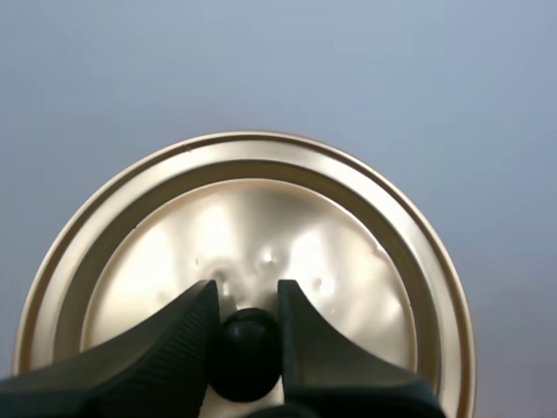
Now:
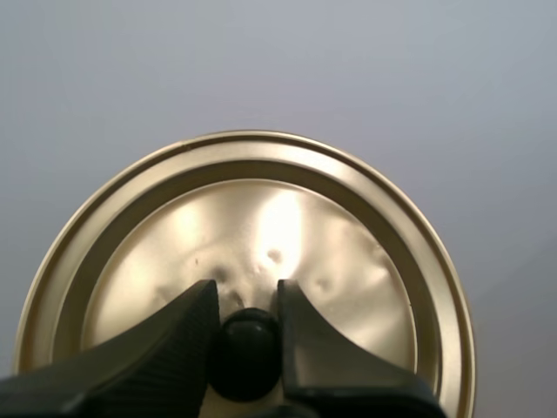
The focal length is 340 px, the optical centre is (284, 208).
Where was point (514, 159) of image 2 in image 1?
out of view
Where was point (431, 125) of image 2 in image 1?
out of view
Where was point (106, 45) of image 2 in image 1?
out of view
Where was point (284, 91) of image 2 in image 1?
out of view
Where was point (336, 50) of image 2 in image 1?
out of view
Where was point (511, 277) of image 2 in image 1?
out of view
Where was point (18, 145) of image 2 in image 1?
out of view
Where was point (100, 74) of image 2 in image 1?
out of view
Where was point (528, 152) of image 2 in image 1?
out of view
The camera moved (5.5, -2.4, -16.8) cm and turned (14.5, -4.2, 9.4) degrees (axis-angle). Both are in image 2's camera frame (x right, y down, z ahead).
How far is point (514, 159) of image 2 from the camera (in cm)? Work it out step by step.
Same point in image 1: out of view, so can't triangulate
Depth by eye ≈ 44.5 cm
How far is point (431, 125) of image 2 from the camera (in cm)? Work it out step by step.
Same point in image 1: out of view, so can't triangulate
Depth by eye ≈ 42.1 cm
